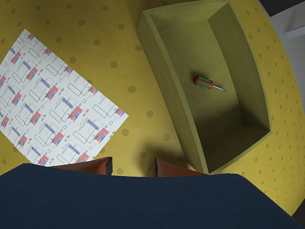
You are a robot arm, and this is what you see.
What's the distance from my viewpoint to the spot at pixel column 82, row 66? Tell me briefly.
25.4 cm, roughly.
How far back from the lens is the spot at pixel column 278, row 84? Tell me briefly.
Close to 35.5 cm.
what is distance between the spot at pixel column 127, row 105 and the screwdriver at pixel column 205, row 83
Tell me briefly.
It comes to 15.0 cm.
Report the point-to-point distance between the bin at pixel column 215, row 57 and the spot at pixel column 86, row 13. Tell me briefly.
Best guess: 28.0 cm.
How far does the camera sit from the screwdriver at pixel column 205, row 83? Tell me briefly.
Depth: 27.9 cm.
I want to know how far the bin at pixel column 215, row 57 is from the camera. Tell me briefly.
I'd say 30.1 cm.
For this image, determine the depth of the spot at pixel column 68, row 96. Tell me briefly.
Approximately 25.4 cm.
